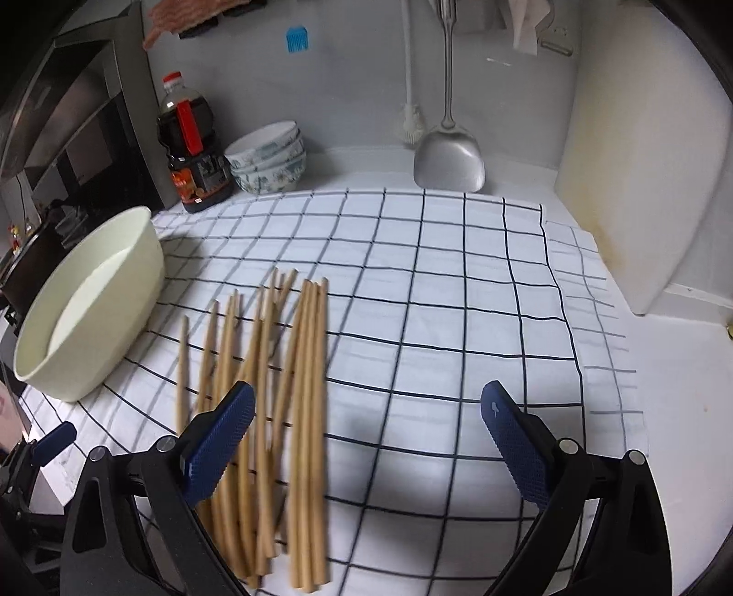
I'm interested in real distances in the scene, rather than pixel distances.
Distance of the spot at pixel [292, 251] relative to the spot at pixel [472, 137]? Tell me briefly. Somewhere around 26.8 cm.
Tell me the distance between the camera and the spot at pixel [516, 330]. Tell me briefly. Somewhere near 19.8 cm.
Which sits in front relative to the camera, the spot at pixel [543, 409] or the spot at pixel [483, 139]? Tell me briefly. Looks like the spot at pixel [543, 409].
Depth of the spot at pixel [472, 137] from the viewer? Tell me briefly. I'd say 29.5 cm.
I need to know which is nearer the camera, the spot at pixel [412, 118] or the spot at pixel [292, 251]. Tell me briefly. Going with the spot at pixel [292, 251].
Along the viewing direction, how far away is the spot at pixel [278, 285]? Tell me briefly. It's about 25.6 cm away.
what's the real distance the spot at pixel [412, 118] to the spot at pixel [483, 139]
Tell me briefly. Just about 11.4 cm.
